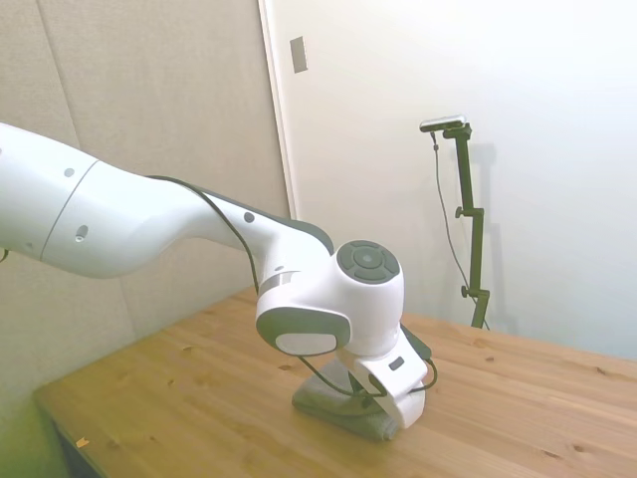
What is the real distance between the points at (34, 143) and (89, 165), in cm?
4.4
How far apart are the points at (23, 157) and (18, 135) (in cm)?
2.6
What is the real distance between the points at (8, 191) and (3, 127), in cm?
6.2
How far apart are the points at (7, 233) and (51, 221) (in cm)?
3.8
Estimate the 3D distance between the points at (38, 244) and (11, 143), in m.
0.09
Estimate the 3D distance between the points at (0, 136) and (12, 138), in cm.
0.8
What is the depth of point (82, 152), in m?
0.36
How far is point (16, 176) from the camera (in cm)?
31.7
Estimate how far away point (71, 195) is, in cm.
33.6
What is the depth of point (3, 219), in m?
0.32
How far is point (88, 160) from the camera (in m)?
0.36
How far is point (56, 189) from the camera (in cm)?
32.8
